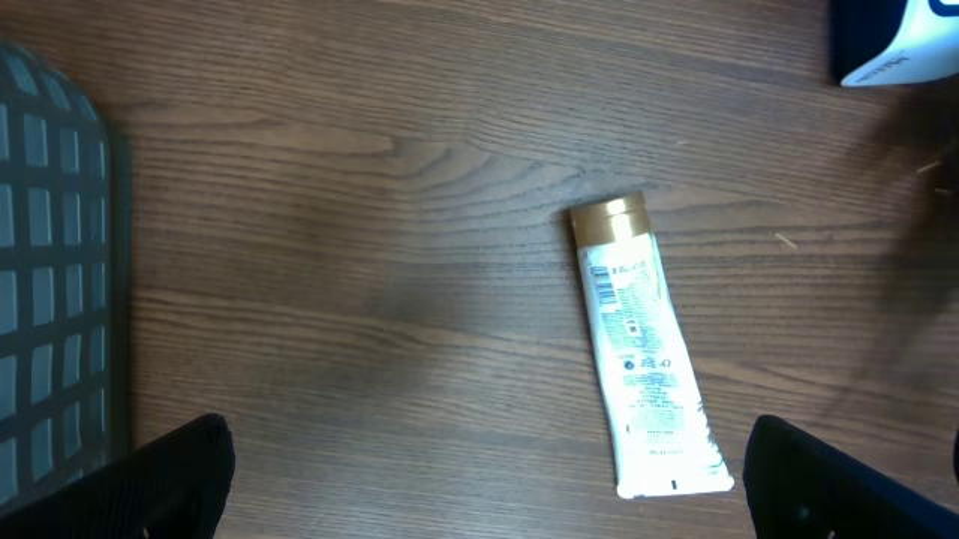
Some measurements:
**Question:** how much further does the gripper need to advance to be level with the tube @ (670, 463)
**Answer:** 16.0 centimeters

**Question:** Sideways move to line up with the tube, please.
**Answer:** 12.4 centimeters to the right

**Question:** To have my jaws aim straight at the tube, which way in my camera view: up or down?
**Answer:** Down

